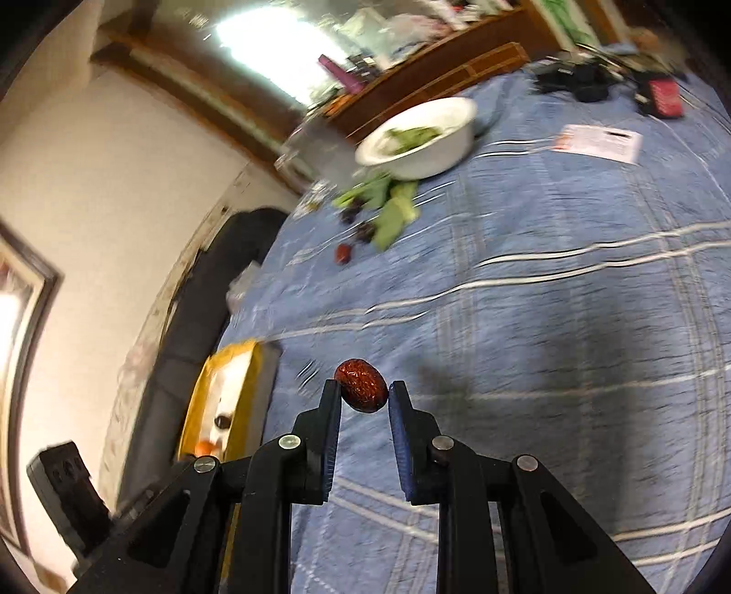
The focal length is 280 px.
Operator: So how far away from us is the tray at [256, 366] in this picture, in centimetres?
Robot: 29.7
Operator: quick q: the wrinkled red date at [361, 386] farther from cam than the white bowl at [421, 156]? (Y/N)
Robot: N.
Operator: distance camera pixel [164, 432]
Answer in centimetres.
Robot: 88.3
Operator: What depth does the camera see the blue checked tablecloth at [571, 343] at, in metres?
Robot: 0.115
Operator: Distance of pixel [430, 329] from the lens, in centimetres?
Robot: 18.7
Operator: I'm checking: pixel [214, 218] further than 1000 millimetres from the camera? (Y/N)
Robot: Y.
